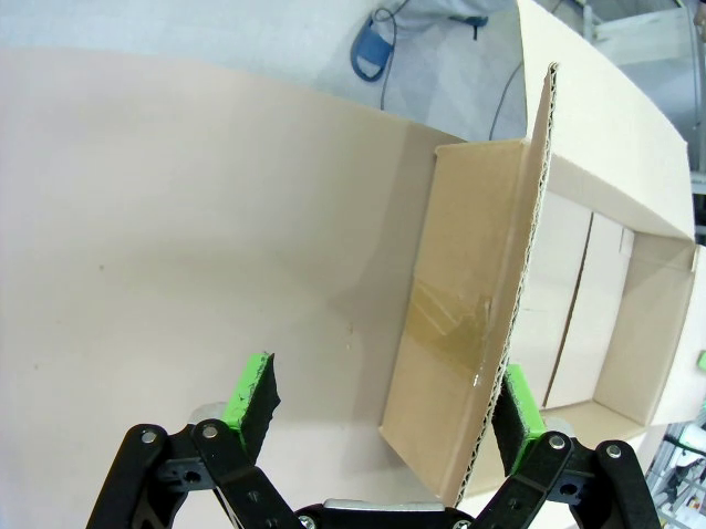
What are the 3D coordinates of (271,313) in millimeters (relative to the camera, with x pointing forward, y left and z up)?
(290, 60, -36)

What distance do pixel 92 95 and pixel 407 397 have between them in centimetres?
32.6

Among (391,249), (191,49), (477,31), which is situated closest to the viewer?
(391,249)

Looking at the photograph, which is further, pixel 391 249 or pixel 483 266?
pixel 391 249

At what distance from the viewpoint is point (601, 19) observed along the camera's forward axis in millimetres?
1430

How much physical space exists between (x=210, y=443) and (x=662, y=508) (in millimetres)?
2223

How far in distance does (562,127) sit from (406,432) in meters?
0.259

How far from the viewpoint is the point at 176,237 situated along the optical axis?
0.836ft

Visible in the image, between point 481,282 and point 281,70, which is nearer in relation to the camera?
point 481,282

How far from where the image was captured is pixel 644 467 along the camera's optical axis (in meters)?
0.674

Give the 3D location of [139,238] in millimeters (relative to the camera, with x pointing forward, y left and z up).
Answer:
(245, 144, 18)

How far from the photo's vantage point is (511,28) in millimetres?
1304

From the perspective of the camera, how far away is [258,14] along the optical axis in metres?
0.986

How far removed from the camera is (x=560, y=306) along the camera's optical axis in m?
0.405

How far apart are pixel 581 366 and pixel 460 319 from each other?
0.301m

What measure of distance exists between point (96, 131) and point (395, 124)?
0.220m

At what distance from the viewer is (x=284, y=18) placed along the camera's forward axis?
1.018 m

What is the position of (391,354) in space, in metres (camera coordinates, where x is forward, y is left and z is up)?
(0.335, -0.032, -0.077)

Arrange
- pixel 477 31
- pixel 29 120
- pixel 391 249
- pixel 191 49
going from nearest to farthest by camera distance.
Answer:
pixel 29 120 < pixel 391 249 < pixel 191 49 < pixel 477 31

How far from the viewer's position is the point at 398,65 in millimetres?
1184

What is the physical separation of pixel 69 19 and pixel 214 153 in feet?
3.476

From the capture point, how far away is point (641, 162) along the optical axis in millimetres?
294

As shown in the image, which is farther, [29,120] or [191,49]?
[191,49]
